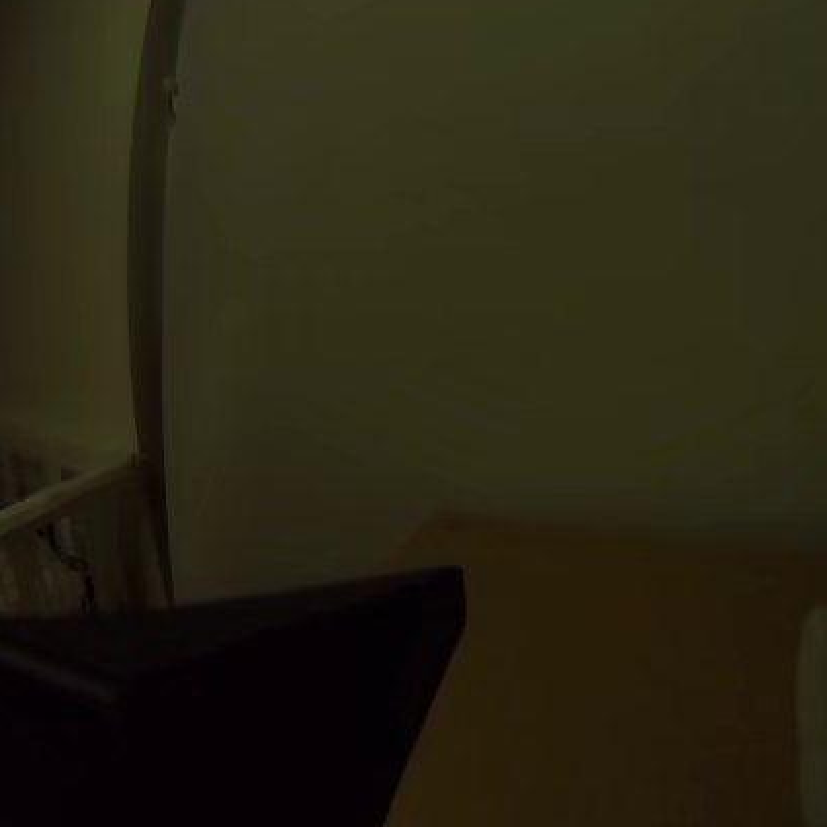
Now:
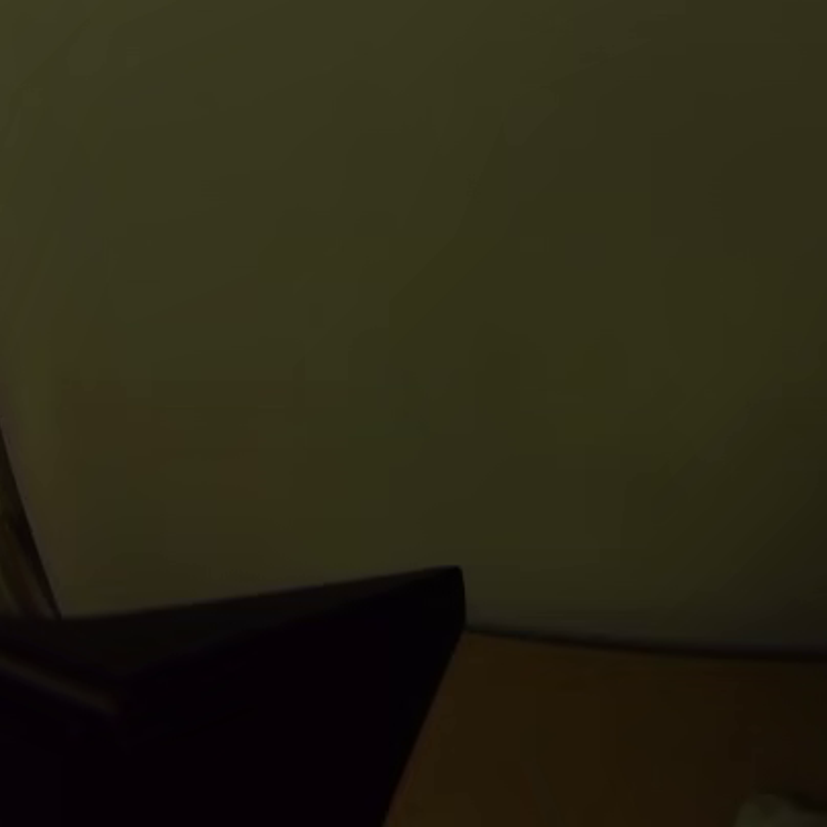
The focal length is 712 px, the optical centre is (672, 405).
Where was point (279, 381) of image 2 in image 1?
[458, 292]
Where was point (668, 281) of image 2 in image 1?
[750, 214]
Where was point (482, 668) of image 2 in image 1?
[591, 533]
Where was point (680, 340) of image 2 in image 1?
[758, 256]
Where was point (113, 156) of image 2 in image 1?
[349, 123]
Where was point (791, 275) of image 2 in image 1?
out of view
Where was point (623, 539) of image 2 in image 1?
[714, 423]
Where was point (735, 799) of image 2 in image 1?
[807, 608]
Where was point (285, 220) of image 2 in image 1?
[486, 170]
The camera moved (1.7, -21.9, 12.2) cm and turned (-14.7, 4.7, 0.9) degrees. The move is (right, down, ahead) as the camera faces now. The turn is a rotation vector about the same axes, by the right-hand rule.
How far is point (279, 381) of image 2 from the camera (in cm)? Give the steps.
Match in image 1: (458, 292)
Lens distortion: too large to triangulate
Depth ≈ 39.4 cm
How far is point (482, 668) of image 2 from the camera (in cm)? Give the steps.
Match in image 1: (591, 533)
Lens distortion: too large to triangulate
Depth ≈ 44.3 cm
